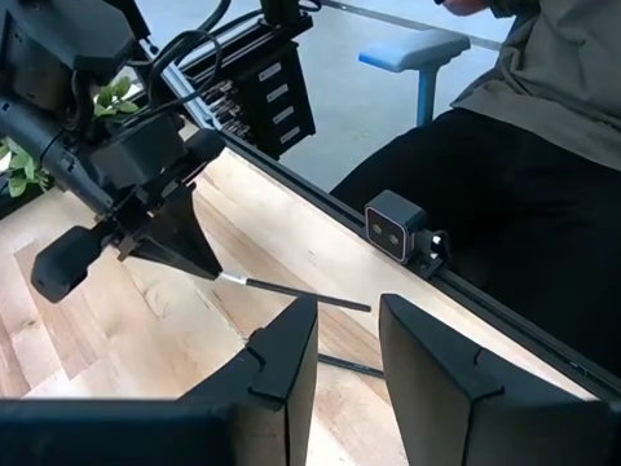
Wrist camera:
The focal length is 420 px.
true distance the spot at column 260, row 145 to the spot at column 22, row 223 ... 0.382m.
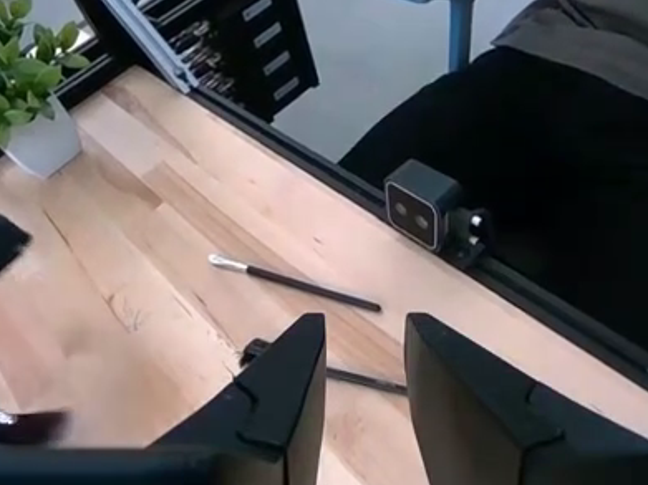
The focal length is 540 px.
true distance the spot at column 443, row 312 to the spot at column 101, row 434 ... 0.233m.
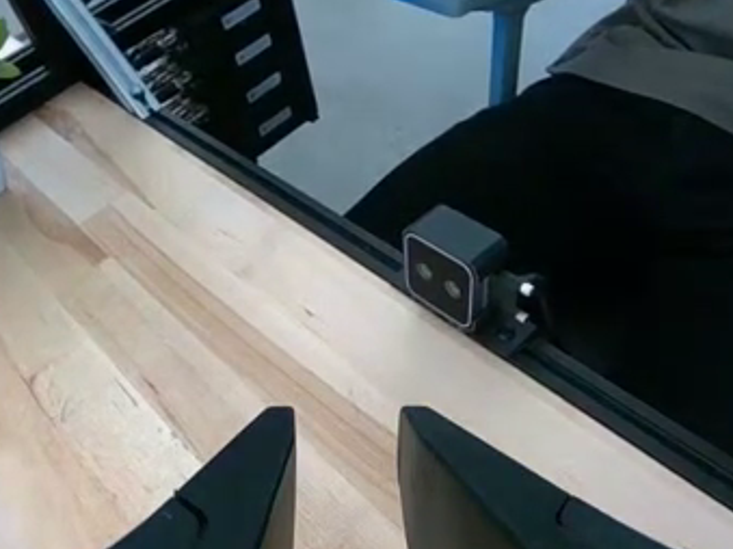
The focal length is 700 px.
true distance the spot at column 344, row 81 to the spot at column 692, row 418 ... 1.543m.
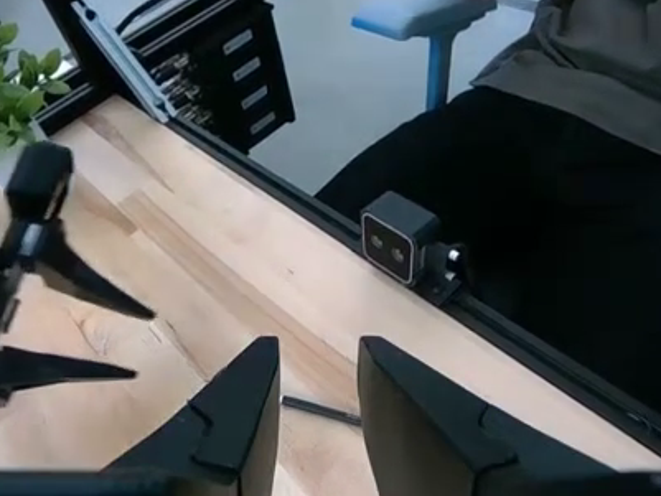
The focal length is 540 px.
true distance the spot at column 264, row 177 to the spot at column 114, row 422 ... 0.234m.
